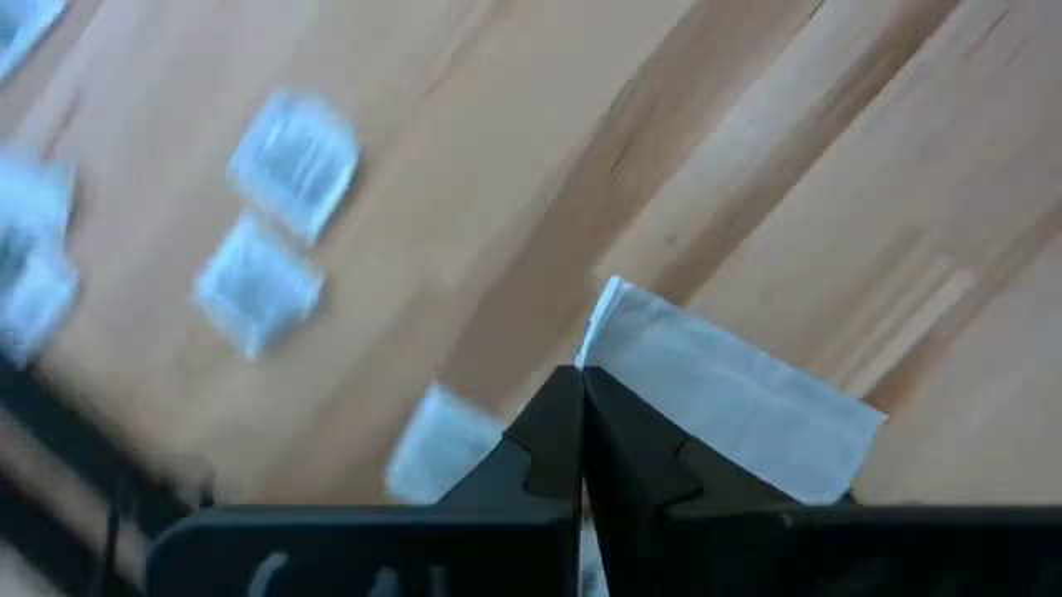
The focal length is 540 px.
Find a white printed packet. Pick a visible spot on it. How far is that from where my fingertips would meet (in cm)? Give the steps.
Where the fingertips would meet: pixel (584, 397), depth: about 11.0 cm
White printed packet: pixel (292, 165), depth: about 25.6 cm
Forward = object depth - fingertip depth = 25.6 - 11.0 = 14.6 cm
Right of the fingertips: about -12.6 cm
Down from the fingertips: about -8.5 cm
Distance = sqrt(forward^2 + right^2 + down^2) = sqrt(14.6^2 + (-12.6)^2 + (-8.5)^2) = 21.1 cm
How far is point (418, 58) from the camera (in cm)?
24.7
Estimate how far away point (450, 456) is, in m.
0.26
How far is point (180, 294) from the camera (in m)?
0.27
